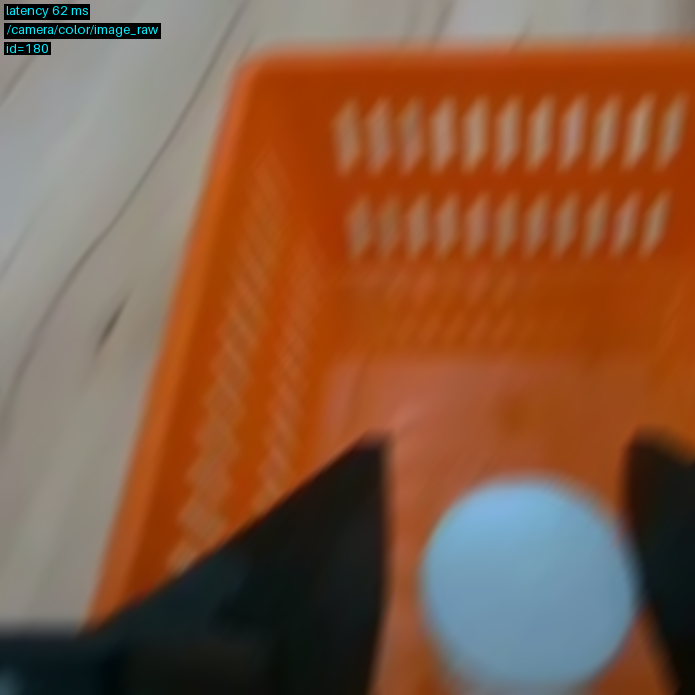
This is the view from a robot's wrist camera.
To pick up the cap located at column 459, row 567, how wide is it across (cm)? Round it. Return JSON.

{"estimate_cm": 2}

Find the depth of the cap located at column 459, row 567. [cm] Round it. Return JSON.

{"estimate_cm": 8}

